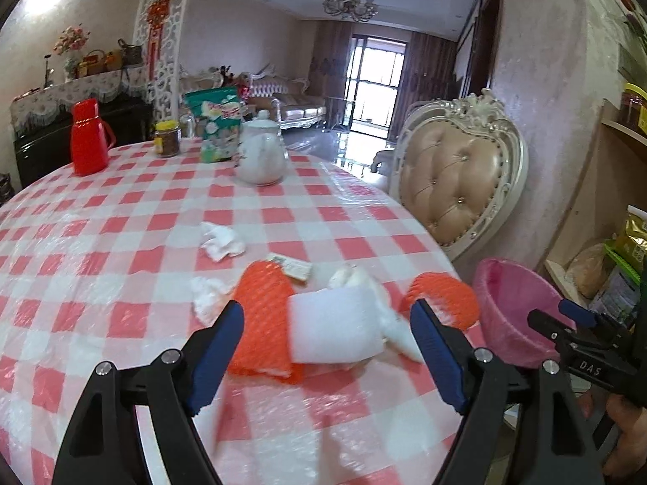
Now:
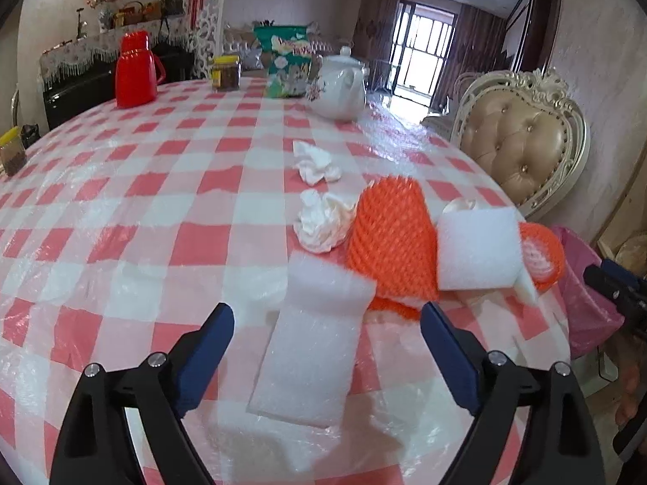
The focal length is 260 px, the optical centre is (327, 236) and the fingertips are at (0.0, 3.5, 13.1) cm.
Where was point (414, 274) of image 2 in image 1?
[268, 350]
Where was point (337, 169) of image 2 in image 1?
[240, 244]
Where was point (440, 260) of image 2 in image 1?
[291, 338]
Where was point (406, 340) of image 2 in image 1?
[277, 400]
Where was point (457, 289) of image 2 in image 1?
[308, 362]
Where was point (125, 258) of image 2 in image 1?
[77, 330]
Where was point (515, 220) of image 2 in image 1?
[364, 297]
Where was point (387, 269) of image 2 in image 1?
[243, 347]
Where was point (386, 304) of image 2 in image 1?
[253, 373]
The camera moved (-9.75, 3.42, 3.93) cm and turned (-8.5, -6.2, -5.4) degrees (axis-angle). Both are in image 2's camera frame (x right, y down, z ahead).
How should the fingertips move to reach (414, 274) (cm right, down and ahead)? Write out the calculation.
In image 1: (268, 350)
Lens distortion: too large to triangulate
Estimated depth ≈ 17.8 cm
Right of the camera ≈ 6.2 cm
Down from the camera ≈ 2.7 cm
From the fingertips = (right, down, depth) - fingertips = (6.2, 2.7, 17.8) - (0.0, 3.5, 13.1) = (6.2, -0.8, 4.7) cm
Between the fingers? no
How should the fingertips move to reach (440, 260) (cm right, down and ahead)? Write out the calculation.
In image 1: (291, 338)
Lens distortion: too large to triangulate
Estimated depth ≈ 17.5 cm
Right of the camera ≈ 8.2 cm
Down from the camera ≈ 1.7 cm
From the fingertips = (right, down, depth) - fingertips = (8.2, 1.7, 17.5) - (0.0, 3.5, 13.1) = (8.2, -1.8, 4.4) cm
Between the fingers? no
